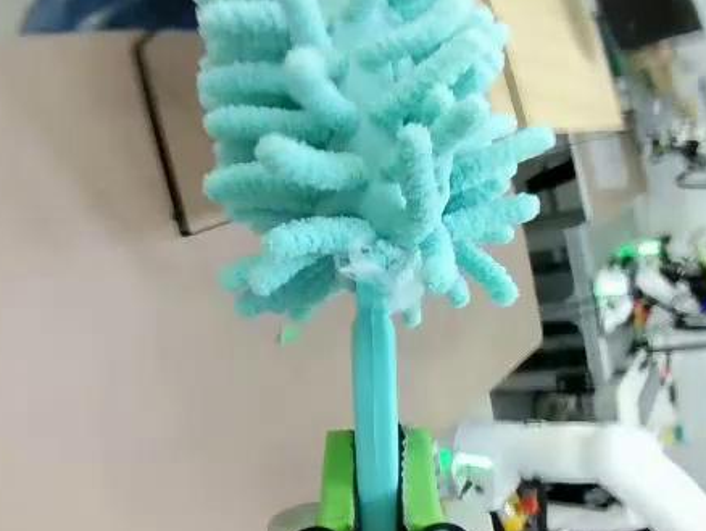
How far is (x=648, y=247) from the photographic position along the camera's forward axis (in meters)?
2.523

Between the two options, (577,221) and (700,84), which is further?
(700,84)

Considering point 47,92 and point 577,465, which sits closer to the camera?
point 47,92

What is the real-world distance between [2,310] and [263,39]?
0.402 meters

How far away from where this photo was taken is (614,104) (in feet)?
2.099

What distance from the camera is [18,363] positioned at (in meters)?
0.418

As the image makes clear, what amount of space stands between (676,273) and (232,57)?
1.133m

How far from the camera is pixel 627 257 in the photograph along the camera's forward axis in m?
2.346

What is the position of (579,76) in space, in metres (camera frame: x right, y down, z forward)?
(0.228, -0.194, 0.543)

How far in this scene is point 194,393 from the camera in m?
0.546

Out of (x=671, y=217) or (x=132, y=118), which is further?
(x=671, y=217)

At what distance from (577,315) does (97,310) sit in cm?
188.6

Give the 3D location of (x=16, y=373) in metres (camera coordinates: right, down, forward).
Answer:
(-0.273, 0.083, 0.415)

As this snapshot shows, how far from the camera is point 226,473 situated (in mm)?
559

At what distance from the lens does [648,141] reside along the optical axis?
2.438 metres

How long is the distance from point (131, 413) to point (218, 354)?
0.377ft

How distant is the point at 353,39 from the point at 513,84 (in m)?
0.318

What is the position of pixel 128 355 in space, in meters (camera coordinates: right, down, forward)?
(-0.204, 0.079, 0.498)

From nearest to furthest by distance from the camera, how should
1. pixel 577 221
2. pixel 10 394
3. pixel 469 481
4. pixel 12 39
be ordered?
pixel 10 394 → pixel 12 39 → pixel 469 481 → pixel 577 221

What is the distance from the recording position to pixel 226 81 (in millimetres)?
124

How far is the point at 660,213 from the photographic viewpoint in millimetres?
3020

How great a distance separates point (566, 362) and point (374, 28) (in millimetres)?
2296

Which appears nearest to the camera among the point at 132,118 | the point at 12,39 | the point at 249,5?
the point at 249,5
